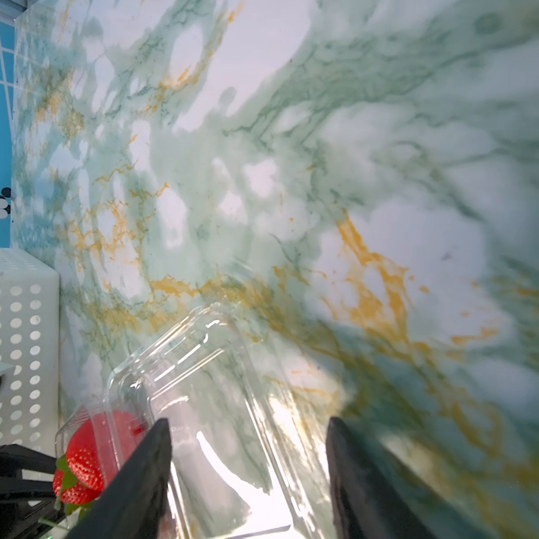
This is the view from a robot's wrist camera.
- From the fingertips, how far forward (along the gripper axis) is the basket at x=2, y=304, in centimeters? Number only.
= 16.3
- Tell me the sideways distance I'd have to cover to line up with the basket at x=2, y=304. Give it in centimeters. Number only. Positive means right.
= -21.7
